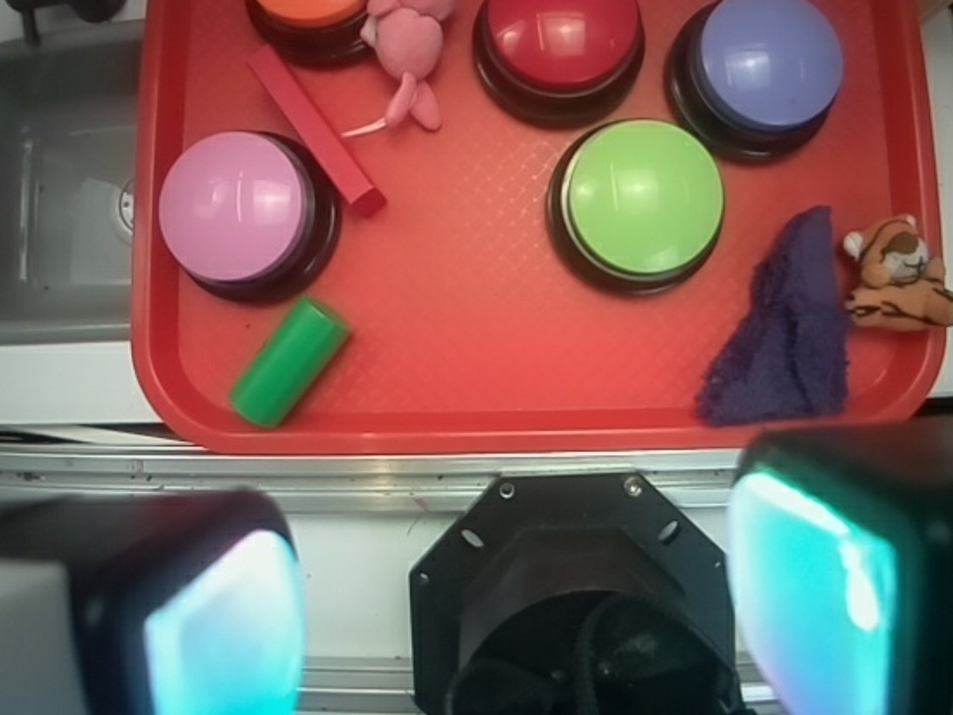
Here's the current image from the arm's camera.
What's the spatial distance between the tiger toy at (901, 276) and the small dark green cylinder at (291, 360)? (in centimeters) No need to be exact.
30cm
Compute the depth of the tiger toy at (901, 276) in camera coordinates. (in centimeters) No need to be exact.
28cm
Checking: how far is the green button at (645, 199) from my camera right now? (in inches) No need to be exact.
10in
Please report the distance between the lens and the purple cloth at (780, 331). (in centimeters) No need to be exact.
28cm
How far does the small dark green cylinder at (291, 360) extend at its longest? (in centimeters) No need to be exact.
7cm
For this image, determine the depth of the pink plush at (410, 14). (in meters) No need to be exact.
0.27m
